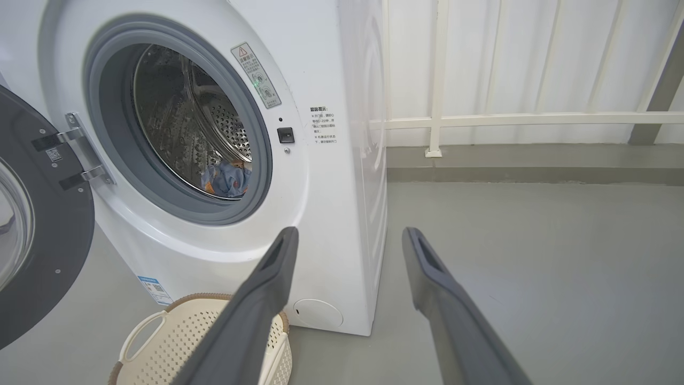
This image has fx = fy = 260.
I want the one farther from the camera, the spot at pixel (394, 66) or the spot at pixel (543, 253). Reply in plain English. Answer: The spot at pixel (394, 66), it's more distant.
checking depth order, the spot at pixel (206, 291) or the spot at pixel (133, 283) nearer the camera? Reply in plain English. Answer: The spot at pixel (206, 291) is the nearer one.
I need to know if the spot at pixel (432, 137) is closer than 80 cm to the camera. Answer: nope
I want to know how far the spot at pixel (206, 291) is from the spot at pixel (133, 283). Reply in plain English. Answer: ~40.7 cm
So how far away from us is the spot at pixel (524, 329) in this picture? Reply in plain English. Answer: Approximately 51.5 cm.
